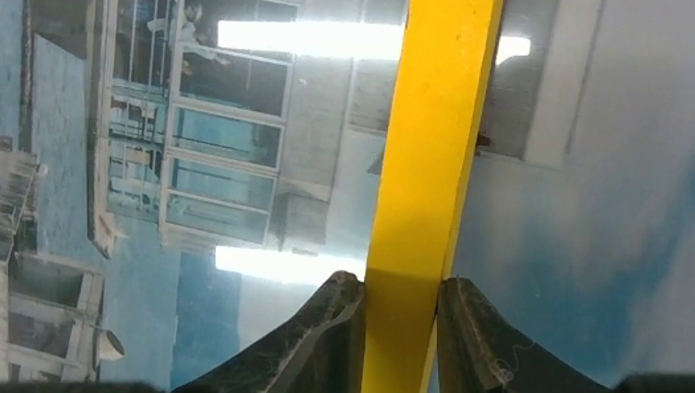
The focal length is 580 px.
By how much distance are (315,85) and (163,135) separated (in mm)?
54

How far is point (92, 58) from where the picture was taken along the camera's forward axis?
194 millimetres

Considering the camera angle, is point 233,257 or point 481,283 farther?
point 233,257

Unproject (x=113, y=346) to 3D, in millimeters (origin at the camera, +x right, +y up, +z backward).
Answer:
(-82, -53, -212)

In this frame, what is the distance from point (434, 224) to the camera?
135 mm

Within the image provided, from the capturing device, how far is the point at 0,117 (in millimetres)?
207

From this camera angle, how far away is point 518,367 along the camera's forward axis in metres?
0.081

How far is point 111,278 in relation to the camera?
0.207m

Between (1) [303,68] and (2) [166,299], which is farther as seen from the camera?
(2) [166,299]

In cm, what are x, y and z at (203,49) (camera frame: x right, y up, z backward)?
(-4.3, 4.5, -18.3)

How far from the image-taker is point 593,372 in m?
0.168

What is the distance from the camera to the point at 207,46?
18.2 centimetres

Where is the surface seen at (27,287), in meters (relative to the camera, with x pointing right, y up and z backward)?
(-0.114, -0.033, -0.217)

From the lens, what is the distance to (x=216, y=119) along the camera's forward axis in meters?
0.186

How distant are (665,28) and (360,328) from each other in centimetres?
11.3

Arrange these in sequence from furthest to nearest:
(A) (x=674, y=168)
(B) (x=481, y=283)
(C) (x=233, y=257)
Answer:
(C) (x=233, y=257) → (B) (x=481, y=283) → (A) (x=674, y=168)

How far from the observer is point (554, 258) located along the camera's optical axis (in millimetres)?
165

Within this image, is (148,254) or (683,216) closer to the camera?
(683,216)

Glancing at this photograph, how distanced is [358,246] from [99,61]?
10.1 cm

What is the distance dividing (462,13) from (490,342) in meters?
0.072

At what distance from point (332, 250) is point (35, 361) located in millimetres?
125

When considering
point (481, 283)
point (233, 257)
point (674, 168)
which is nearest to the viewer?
point (674, 168)

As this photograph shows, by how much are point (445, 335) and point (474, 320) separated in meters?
0.015
